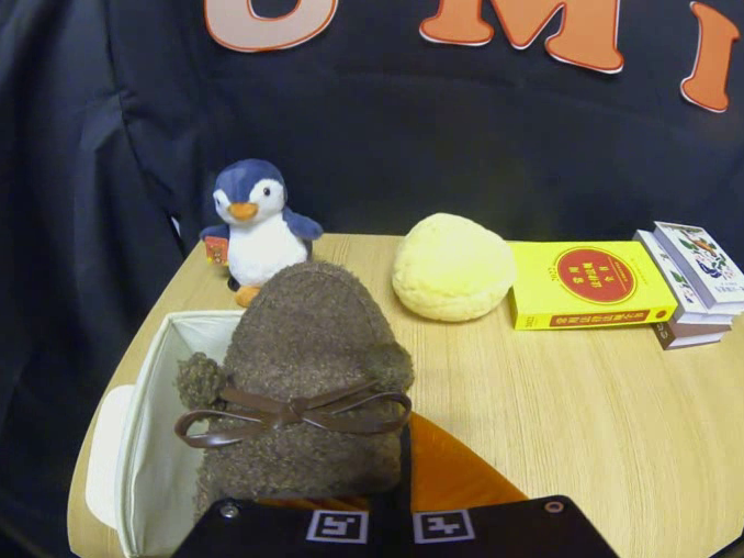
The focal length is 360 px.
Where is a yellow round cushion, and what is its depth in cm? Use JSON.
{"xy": [451, 266], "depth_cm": 43.3}
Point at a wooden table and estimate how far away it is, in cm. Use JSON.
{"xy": [624, 431], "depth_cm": 33.5}
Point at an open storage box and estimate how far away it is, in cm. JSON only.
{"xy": [147, 431], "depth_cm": 19.4}
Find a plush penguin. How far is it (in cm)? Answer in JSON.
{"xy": [257, 227], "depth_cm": 46.6}
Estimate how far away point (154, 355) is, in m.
0.24
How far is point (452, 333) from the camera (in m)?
0.48
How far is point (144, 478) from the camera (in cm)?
16.4
